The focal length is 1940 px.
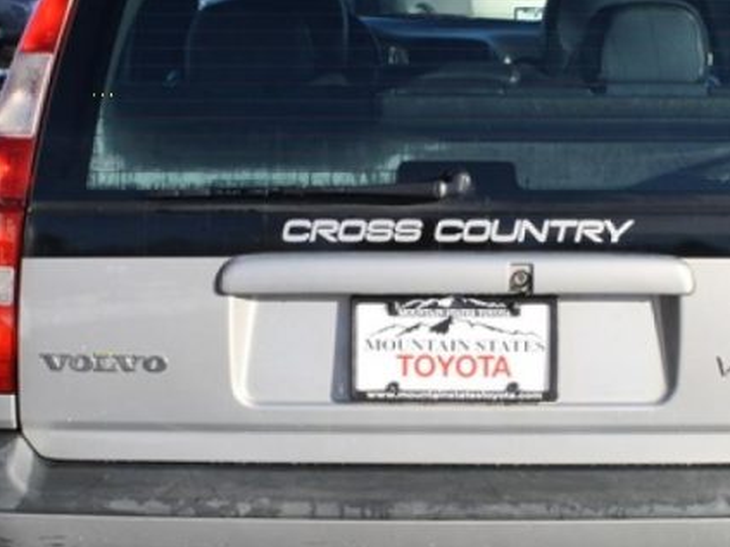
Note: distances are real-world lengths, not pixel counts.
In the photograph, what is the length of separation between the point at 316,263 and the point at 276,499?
1.49ft

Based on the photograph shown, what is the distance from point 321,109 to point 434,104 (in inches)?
8.7

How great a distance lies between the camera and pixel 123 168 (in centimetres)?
375

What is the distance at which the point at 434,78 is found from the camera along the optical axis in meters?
3.84

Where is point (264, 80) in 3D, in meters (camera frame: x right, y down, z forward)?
(-0.20, -0.38, 3.84)

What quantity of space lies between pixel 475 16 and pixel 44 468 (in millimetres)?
1648

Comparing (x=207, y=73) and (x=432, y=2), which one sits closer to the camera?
(x=207, y=73)

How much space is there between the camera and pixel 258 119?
3795 millimetres

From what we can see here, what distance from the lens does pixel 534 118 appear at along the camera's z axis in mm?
3780

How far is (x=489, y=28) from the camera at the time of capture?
4584 millimetres

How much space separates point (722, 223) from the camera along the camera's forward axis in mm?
3666

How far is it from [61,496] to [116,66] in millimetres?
845

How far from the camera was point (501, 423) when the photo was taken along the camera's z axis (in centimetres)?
374

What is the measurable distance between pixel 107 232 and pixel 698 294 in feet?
3.72

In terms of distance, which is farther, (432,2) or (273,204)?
(432,2)

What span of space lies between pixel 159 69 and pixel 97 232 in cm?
36

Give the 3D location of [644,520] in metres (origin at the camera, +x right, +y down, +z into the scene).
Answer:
(0.53, 0.47, 3.64)

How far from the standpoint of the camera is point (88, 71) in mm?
3783

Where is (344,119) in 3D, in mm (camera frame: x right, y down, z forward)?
(-40, -300, 3782)

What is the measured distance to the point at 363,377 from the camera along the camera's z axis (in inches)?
147

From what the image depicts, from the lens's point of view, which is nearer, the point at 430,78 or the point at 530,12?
the point at 430,78
